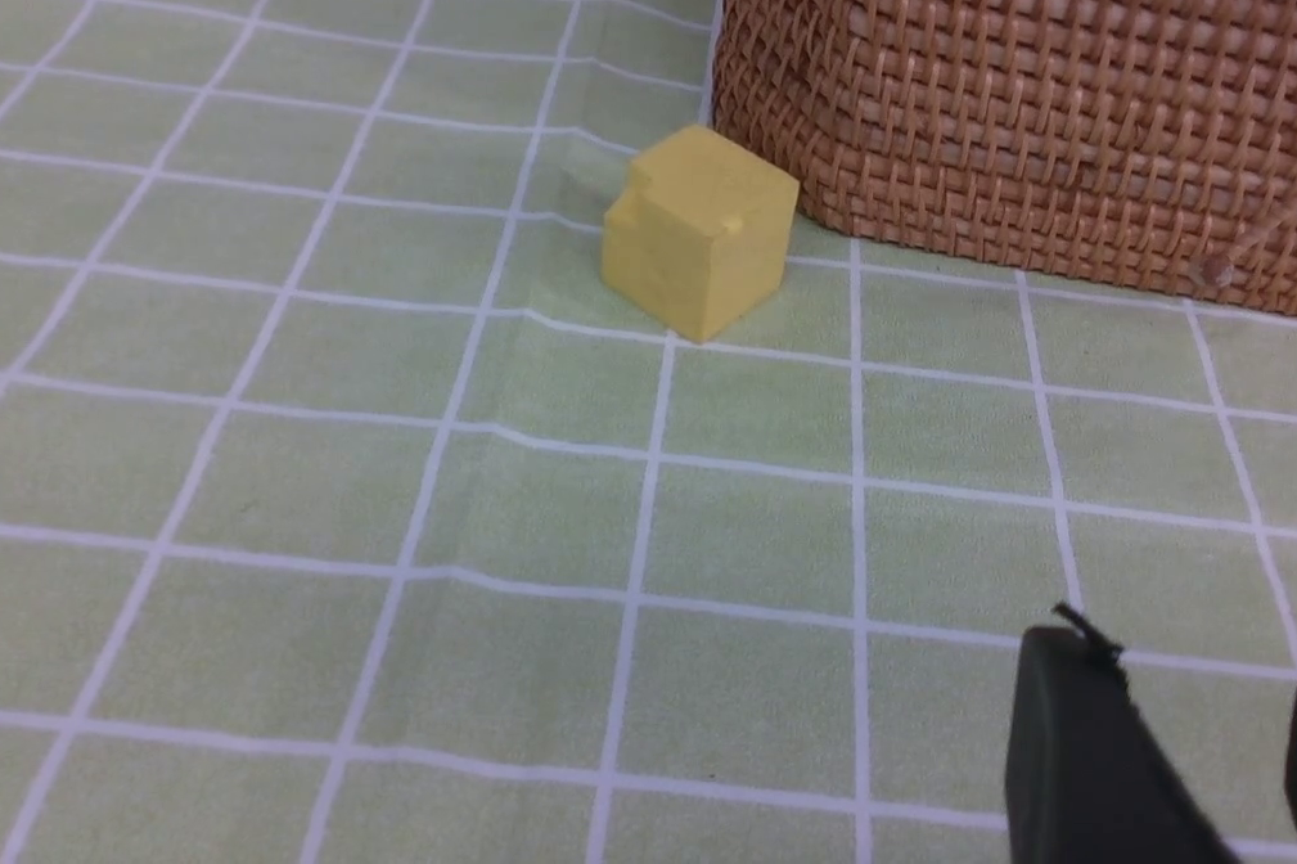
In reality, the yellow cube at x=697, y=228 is 5 cm wide.
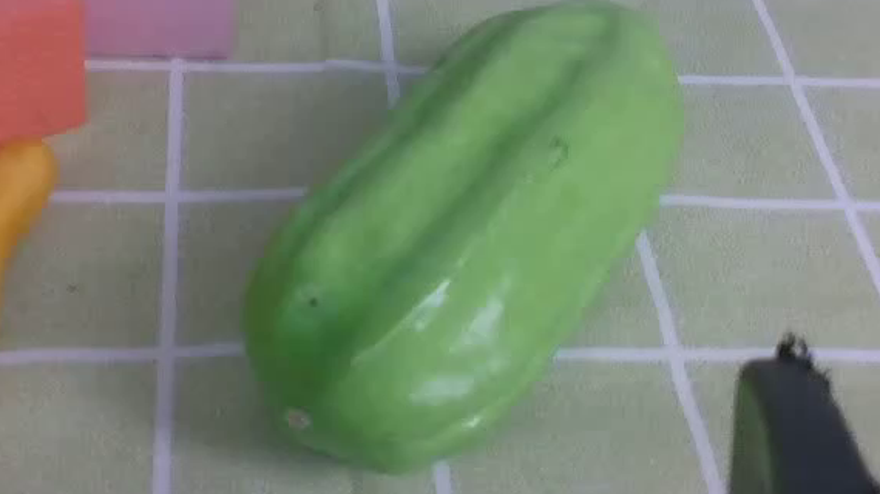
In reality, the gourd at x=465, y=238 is 5 cm wide.
